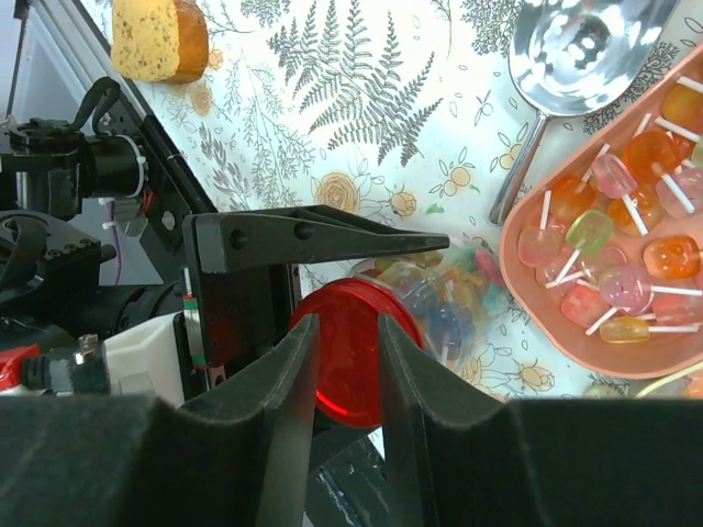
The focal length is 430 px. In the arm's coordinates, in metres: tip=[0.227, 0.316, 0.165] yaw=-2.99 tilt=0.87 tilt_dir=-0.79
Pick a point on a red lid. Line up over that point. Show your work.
Red lid: pixel (349, 304)
Spot straight below the gripper: (454, 275)
Offset right in the picture ≈ -0.019 m
Offset up in the picture ≈ -0.002 m
Picture right, in the arm's axes = (cos(yaw), sin(yaw)) = (cos(-2.99), sin(-2.99)) = (-0.989, -0.151)
Picture up, in the arm's axes = (-sin(yaw), cos(yaw)) = (0.151, -0.989)
Move = offset right × picture right + offset up × picture up = -0.019 × (-0.989, -0.151) + (-0.002) × (0.151, -0.989) = (0.018, 0.005) m
New position = tip + move = (0.227, 0.316) + (0.018, 0.005) = (0.245, 0.321) m
Length of the move = √(0.018² + 0.005²) = 0.019 m
Lined up already (within 0.02 m)? 0.019 < 0.02, so yes
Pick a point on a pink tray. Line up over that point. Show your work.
Pink tray: pixel (667, 354)
Spot straight below the gripper: (454, 275)
Offset right in the picture ≈ 0.096 m
Offset up in the picture ≈ -0.029 m
Picture right, in the arm's axes = (cos(yaw), sin(yaw)) = (cos(-2.99), sin(-2.99)) = (-0.989, -0.151)
Picture up, in the arm's axes = (-sin(yaw), cos(yaw)) = (0.151, -0.989)
Move = offset right × picture right + offset up × picture up = 0.096 × (-0.989, -0.151) + (-0.029) × (0.151, -0.989) = (-0.099, 0.014) m
New position = tip + move = (0.227, 0.316) + (-0.099, 0.014) = (0.128, 0.330) m
Length of the move = √((-0.099)² + 0.014²) = 0.100 m
Lined up already (within 0.02 m)? 0.100 ≥ 0.02, so no
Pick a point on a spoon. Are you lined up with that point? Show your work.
Spoon: pixel (579, 52)
Spot straight below the gripper: (454, 275)
Offset right in the picture ≈ 0.043 m
Offset up in the picture ≈ 0.111 m
Picture right, in the arm's axes = (cos(yaw), sin(yaw)) = (cos(-2.99), sin(-2.99)) = (-0.989, -0.151)
Picture up, in the arm's axes = (-sin(yaw), cos(yaw)) = (0.151, -0.989)
Move = offset right × picture right + offset up × picture up = 0.043 × (-0.989, -0.151) + 0.111 × (0.151, -0.989) = (-0.026, -0.116) m
New position = tip + move = (0.227, 0.316) + (-0.026, -0.116) = (0.201, 0.200) m
Length of the move = √((-0.026)² + (-0.116)²) = 0.119 m
Lined up (within 0.02 m)? 0.119 ≥ 0.02, so no
